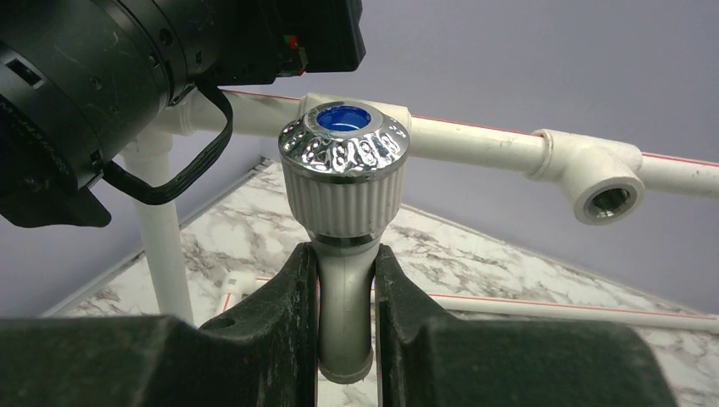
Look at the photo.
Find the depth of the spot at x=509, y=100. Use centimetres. I'd say 65.1 cm.
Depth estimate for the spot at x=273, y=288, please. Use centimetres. It's roughly 9.8 cm from the lens.
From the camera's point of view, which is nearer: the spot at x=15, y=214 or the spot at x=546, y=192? The nearer one is the spot at x=15, y=214.
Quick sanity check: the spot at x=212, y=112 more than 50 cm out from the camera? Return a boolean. false
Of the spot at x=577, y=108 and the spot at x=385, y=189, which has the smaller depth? Should be the spot at x=385, y=189.
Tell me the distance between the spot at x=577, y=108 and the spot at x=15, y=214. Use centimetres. Around 70.9 cm, point to point.
